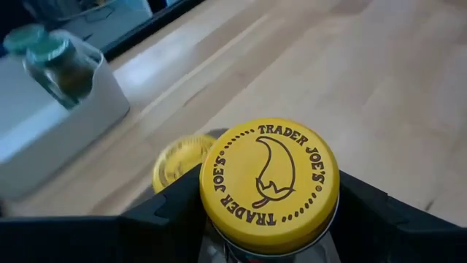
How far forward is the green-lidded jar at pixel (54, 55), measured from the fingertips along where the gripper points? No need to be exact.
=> 16 cm.
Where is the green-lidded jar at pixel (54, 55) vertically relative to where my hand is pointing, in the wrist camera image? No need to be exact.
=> Up 5 cm.
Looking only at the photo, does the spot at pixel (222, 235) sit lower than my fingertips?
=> Yes.
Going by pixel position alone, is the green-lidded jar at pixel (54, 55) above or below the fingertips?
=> Above.
